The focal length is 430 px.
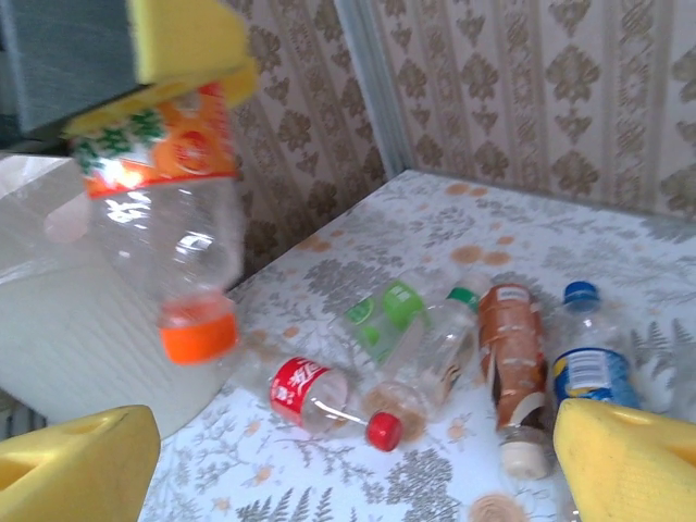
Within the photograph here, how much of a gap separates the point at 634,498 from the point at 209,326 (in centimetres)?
14.5

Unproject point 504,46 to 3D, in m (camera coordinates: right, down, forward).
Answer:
(0.205, -0.288, 0.565)

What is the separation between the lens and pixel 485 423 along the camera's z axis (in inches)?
14.52

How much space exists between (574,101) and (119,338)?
590 millimetres

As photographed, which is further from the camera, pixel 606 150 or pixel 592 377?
pixel 606 150

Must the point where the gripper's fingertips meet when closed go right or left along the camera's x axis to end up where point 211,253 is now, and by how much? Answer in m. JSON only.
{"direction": "left", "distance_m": 0.053}

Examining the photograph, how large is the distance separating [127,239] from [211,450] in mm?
364

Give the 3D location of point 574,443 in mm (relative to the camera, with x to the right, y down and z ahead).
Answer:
(46, 38, 87)

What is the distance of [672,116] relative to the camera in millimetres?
458

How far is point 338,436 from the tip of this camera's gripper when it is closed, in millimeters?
340

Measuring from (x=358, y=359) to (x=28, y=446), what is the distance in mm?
419

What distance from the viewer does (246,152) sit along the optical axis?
2.285 feet

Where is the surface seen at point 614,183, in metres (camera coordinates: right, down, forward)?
(0.346, -0.102, 0.552)

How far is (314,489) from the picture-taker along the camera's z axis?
1.218 feet

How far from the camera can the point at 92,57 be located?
114 mm

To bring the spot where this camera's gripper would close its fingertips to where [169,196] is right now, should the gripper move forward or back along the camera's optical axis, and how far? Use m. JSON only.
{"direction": "forward", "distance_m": 0.051}

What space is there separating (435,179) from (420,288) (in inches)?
13.85

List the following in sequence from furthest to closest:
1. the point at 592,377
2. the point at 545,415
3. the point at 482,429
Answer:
the point at 482,429 > the point at 545,415 > the point at 592,377

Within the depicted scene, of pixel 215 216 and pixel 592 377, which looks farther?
pixel 592 377

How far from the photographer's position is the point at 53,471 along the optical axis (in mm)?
64

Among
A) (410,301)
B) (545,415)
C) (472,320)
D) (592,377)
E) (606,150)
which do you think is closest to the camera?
(592,377)

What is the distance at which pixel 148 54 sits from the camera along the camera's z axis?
11.6 cm

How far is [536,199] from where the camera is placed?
609mm

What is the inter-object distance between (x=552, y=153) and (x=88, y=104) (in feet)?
2.01

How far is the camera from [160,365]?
43.8 centimetres

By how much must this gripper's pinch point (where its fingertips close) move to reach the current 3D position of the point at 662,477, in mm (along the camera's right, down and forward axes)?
(46, -3, -30)

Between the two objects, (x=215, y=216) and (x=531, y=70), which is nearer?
(x=215, y=216)
